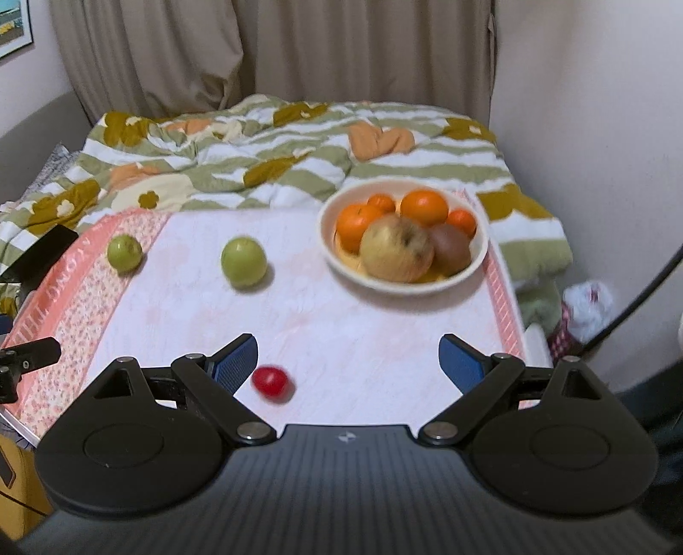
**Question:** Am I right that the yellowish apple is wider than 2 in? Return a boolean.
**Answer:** True

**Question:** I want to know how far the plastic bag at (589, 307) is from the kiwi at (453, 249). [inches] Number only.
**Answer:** 22

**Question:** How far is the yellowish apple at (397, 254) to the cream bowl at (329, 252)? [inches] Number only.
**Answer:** 3

